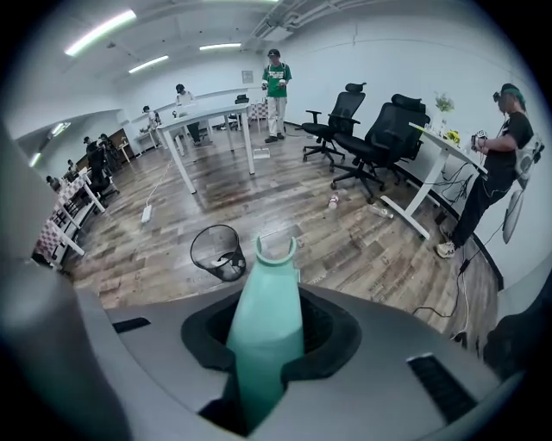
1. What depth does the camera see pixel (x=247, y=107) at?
about 942 millimeters
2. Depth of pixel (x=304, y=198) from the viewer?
about 1135 millimeters
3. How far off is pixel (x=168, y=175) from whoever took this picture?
about 1698 millimeters
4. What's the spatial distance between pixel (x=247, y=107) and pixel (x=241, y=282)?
about 1375 millimeters
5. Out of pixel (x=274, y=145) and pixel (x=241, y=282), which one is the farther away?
pixel (x=274, y=145)
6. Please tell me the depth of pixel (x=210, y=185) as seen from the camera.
about 1370 millimeters
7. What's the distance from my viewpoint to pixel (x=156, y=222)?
about 1015 millimeters
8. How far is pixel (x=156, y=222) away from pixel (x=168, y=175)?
about 1136 millimeters
